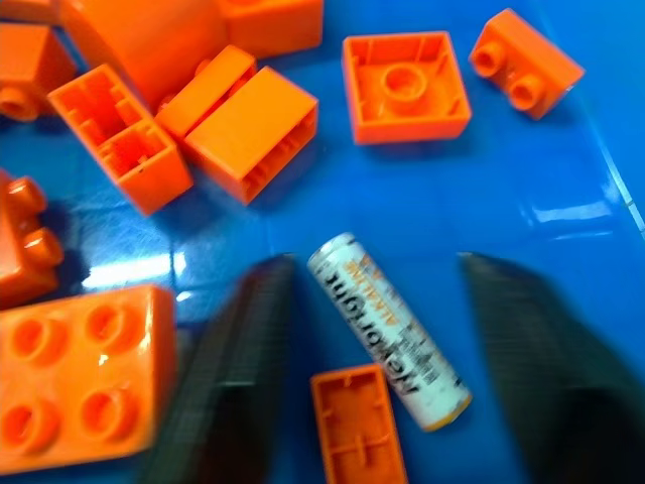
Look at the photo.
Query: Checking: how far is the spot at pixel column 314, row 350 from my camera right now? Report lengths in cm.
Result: About 9.9 cm
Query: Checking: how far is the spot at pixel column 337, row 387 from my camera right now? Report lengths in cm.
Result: About 9.2 cm
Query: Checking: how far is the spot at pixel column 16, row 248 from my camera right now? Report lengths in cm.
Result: About 8.7 cm
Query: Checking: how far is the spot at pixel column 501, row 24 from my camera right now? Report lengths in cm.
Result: About 11.9 cm
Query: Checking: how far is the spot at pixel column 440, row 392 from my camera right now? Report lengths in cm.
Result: About 9.0 cm
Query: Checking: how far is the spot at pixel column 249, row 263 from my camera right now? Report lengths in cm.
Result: About 10.5 cm
